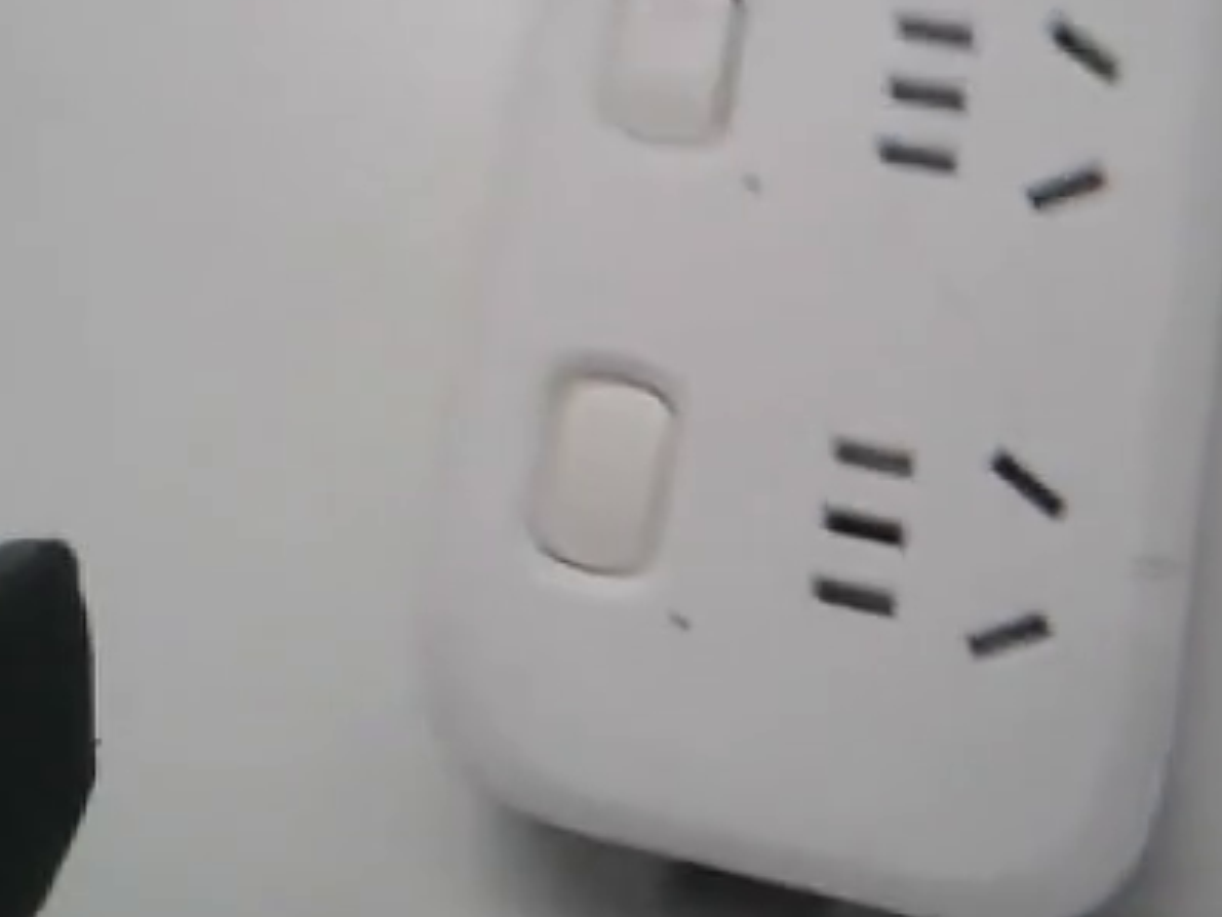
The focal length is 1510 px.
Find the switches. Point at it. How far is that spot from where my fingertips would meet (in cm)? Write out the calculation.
Where the fingertips would meet: pixel (695, 704), depth ≈ 12.0 cm
Switches: pixel (601, 469), depth ≈ 14.8 cm
Forward = object depth − fingertip depth = 14.8 − 12.0 = 2.8 cm
Right of the fingertips ≈ -0.9 cm
Down from the fingertips ≈ -1.5 cm
Total distance = √(forward² + right² + down²) = √(2.8² + (-0.9)² + (-1.5)²) = 3.3 cm
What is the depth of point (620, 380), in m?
0.151
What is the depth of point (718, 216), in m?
0.153
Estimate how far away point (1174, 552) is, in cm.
14.3
